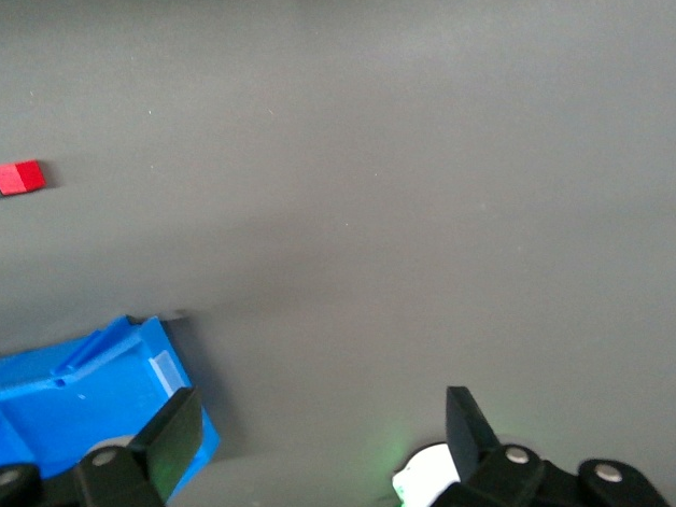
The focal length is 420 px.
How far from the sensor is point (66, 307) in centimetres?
63.5

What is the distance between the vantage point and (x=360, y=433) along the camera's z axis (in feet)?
2.381

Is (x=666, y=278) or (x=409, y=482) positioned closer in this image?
(x=666, y=278)

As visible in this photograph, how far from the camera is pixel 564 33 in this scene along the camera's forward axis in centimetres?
48.8

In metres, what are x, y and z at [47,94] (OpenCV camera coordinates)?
(-0.363, -0.200, 0.522)

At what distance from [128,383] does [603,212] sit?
76.8 cm

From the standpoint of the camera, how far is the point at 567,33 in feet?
1.602

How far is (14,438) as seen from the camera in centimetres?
72.0

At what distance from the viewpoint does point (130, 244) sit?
0.597m

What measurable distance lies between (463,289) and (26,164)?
2.035 feet

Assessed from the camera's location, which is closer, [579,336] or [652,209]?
[652,209]

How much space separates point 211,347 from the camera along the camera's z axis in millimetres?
660

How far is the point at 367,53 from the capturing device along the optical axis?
500 millimetres

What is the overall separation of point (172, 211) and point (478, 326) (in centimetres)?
48.2

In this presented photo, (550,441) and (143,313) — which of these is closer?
(143,313)

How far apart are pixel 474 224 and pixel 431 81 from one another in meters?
0.200

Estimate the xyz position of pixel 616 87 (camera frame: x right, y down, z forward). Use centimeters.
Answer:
(34.6, -20.6, 51.0)
